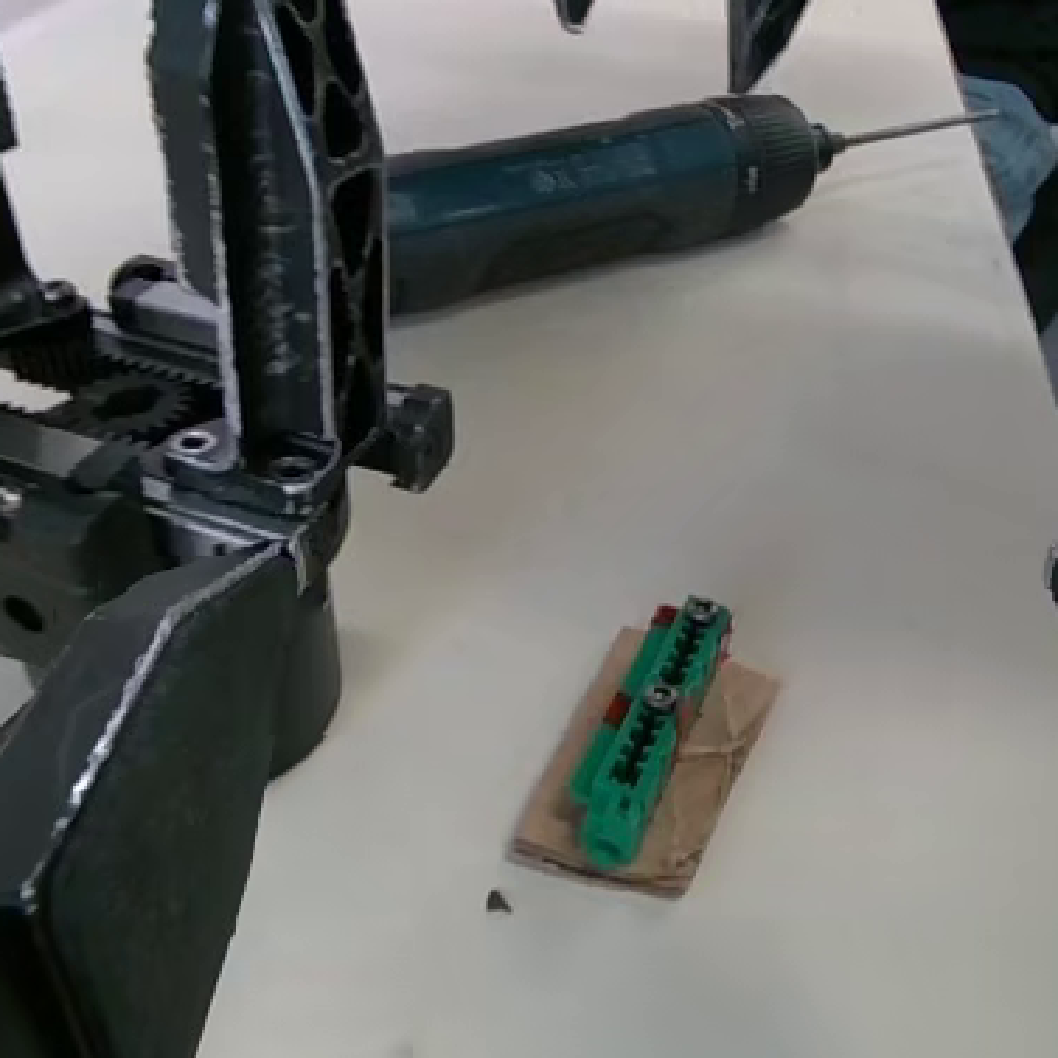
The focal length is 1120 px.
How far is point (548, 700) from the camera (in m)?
0.20
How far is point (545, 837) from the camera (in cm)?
17.0
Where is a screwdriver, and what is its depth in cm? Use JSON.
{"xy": [500, 214], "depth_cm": 28.3}
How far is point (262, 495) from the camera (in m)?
0.14
